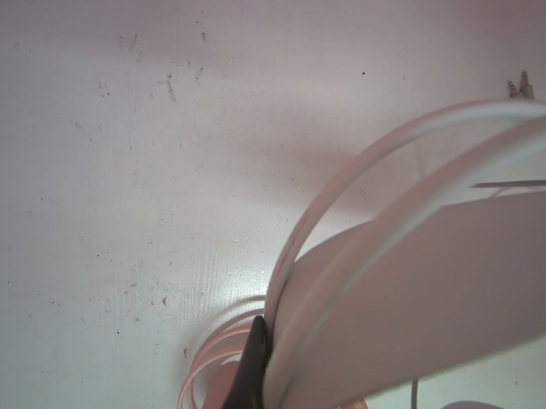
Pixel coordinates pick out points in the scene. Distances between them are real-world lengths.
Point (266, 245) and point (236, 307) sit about 75 mm from each other.
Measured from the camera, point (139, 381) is 261 mm away.
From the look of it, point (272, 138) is 224 mm from the camera.
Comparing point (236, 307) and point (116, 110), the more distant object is point (236, 307).
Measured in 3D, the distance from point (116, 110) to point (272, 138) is 142 mm.
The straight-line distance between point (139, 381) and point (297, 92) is 341 mm.
